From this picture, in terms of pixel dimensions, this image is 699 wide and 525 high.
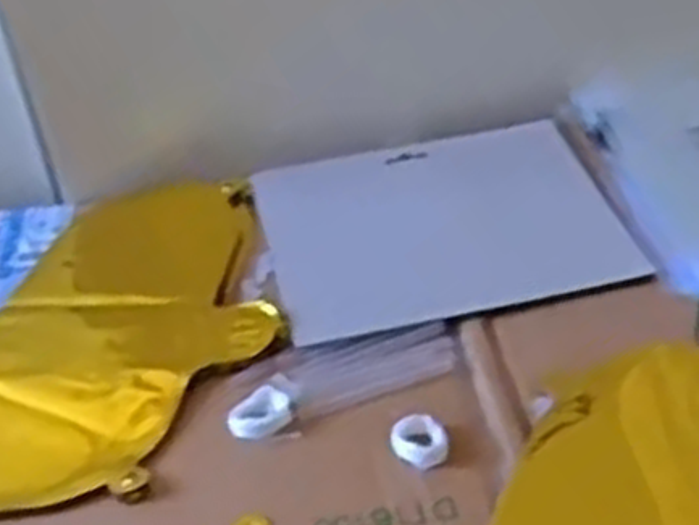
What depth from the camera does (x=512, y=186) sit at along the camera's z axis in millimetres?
726

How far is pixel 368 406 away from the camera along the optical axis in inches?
23.19

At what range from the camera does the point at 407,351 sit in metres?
0.614

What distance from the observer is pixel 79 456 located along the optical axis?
1.871ft

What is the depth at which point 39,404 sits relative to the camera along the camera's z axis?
59.8 centimetres

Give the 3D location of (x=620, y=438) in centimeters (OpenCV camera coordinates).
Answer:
(12.5, 8.1, 55.0)

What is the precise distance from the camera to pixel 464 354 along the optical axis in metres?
0.610

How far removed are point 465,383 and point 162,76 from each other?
11.34 inches

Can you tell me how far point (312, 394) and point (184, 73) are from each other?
24.9 centimetres

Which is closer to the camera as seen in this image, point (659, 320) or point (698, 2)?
point (659, 320)

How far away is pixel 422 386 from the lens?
0.595m

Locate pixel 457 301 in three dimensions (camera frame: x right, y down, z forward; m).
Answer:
(0.059, 0.021, 0.649)

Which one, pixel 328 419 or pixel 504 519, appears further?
pixel 328 419

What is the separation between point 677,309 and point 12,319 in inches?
14.12

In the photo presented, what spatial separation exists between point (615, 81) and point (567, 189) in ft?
0.357

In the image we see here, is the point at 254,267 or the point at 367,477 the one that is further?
the point at 254,267

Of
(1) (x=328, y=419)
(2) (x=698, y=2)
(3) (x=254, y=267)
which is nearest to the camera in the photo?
(1) (x=328, y=419)

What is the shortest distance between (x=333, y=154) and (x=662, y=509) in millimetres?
337

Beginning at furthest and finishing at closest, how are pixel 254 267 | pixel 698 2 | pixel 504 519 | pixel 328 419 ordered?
pixel 698 2 > pixel 254 267 > pixel 328 419 > pixel 504 519

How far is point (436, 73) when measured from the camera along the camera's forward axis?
765 millimetres

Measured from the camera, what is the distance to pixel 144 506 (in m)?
0.547

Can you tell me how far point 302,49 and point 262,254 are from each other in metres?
0.141

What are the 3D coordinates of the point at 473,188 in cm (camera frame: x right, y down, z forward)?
(7.6, -4.5, 72.9)
